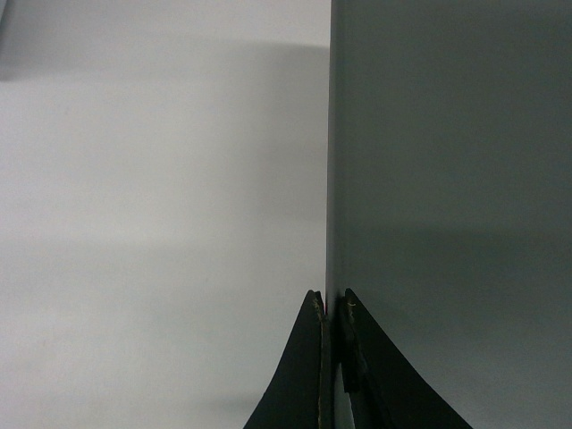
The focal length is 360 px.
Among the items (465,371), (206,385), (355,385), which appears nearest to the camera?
(355,385)

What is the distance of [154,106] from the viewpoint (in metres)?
0.257

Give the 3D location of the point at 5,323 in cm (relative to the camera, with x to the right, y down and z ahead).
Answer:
(-16.1, 5.7, 19.8)

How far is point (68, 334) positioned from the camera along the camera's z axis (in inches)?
7.83

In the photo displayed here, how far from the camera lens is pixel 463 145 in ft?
0.428

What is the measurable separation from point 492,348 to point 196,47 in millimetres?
279

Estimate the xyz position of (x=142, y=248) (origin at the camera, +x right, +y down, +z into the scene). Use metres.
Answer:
(-0.094, 0.016, 0.220)

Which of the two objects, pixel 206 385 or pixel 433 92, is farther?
pixel 206 385

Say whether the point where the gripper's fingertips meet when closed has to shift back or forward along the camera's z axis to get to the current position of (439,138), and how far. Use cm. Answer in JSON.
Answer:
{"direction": "forward", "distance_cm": 3.0}

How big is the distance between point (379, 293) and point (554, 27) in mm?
142

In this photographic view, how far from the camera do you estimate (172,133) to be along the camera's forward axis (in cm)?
25.1

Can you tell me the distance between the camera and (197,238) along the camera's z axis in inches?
8.86

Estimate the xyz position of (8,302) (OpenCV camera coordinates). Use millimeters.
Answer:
(-163, 46, 203)

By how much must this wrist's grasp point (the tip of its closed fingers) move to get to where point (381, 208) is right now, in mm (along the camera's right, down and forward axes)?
(20, -27, 21)

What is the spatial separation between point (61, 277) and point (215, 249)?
0.091m

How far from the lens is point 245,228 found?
0.230m

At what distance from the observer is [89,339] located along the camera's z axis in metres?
0.199

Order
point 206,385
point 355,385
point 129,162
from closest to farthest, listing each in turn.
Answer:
point 355,385, point 206,385, point 129,162

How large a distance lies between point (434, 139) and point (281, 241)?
12.2 centimetres

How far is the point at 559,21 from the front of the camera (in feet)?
0.508

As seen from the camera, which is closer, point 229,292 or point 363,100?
point 363,100

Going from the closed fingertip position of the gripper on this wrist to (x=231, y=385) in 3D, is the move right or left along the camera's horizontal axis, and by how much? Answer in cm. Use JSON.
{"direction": "left", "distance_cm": 4.4}

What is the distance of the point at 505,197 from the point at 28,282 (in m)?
0.247

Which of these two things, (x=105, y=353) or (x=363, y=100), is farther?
(x=105, y=353)

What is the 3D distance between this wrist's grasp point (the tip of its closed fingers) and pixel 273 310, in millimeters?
117

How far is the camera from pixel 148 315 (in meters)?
0.206

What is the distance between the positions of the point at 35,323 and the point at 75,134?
12.5 cm
